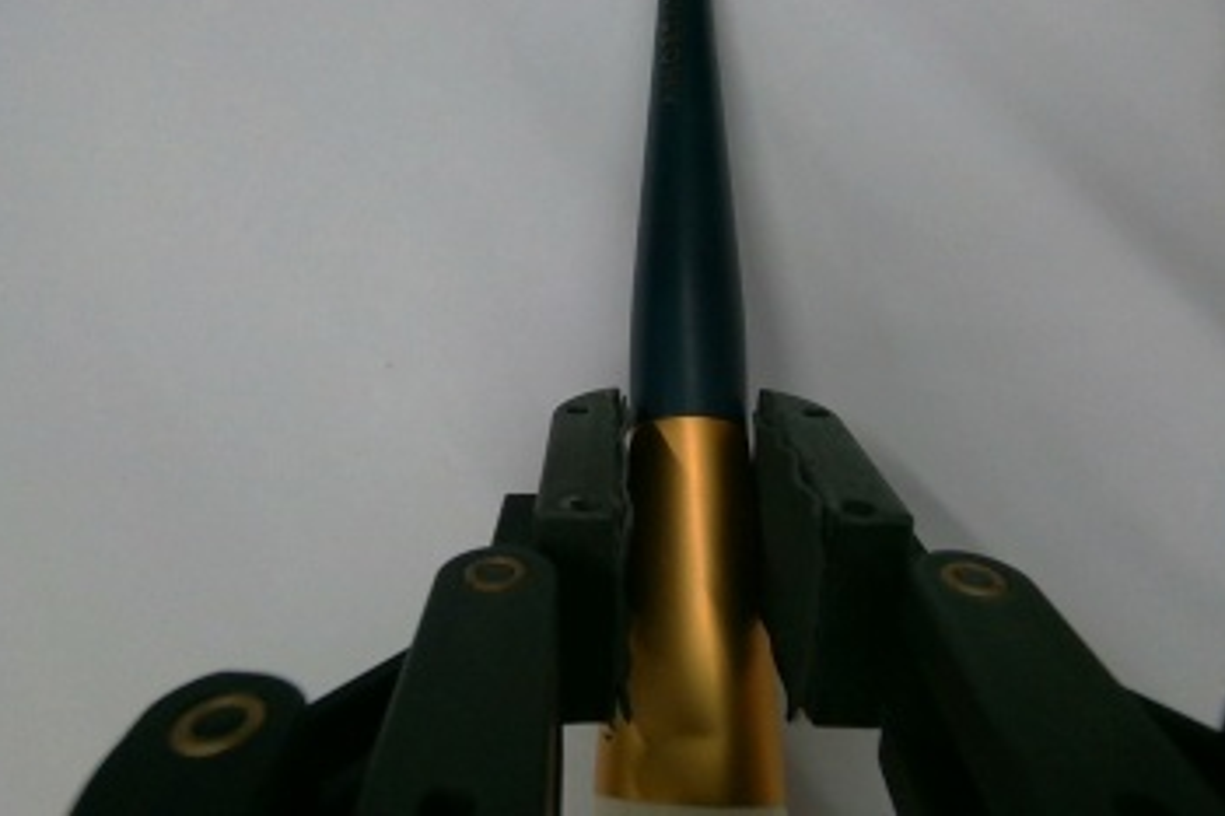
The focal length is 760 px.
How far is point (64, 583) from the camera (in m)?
0.132
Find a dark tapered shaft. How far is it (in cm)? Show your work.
Pixel: (684, 239)
Edges: (642, 199), (729, 199)
Span in the image = 729 - 642 = 87 px
Real span: about 1.2 cm
Distance from the camera = focal length * real span / span in the image = 760 * 1.2 / 87 = 10.5 cm
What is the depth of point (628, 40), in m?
0.147
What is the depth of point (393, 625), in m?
0.124
